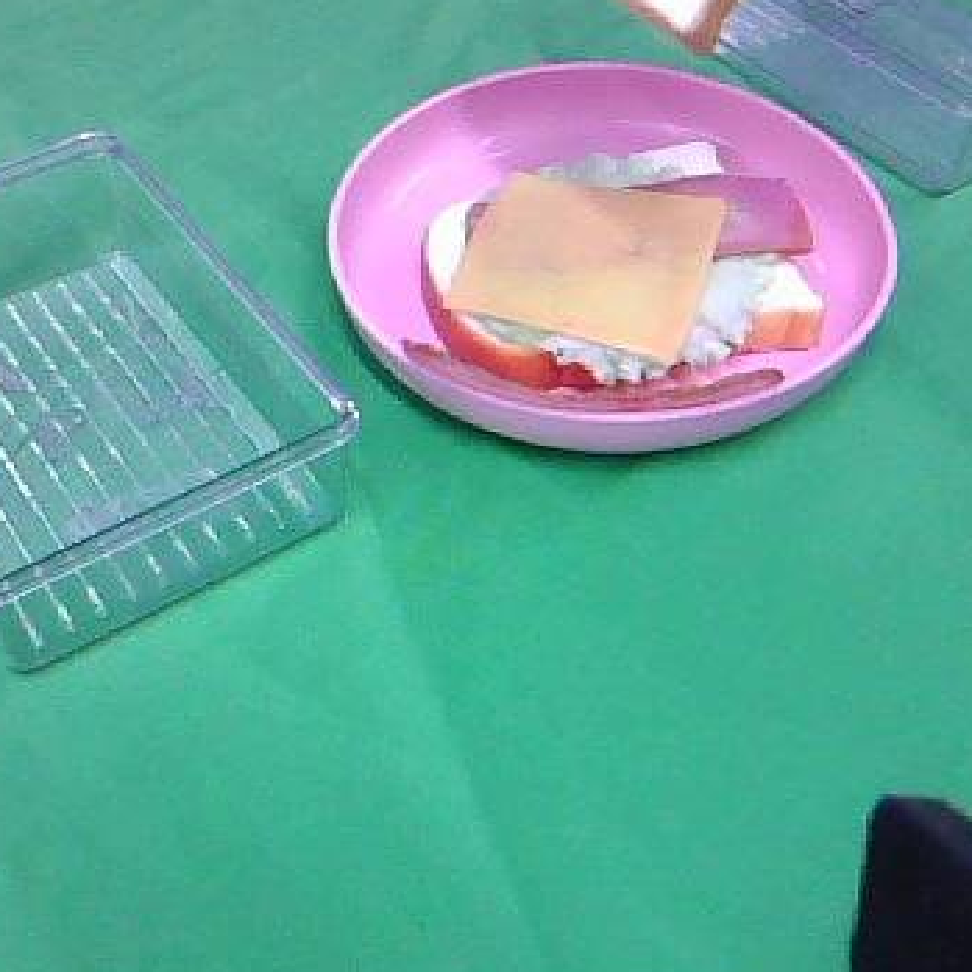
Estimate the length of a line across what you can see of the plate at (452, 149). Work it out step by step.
Real size ≈ 20.7 cm
Edges: (330, 256), (895, 256)
Apparent size = 895 - 330 = 565 px
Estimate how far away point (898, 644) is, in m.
0.429
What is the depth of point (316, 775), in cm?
40.4
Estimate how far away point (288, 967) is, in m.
0.367
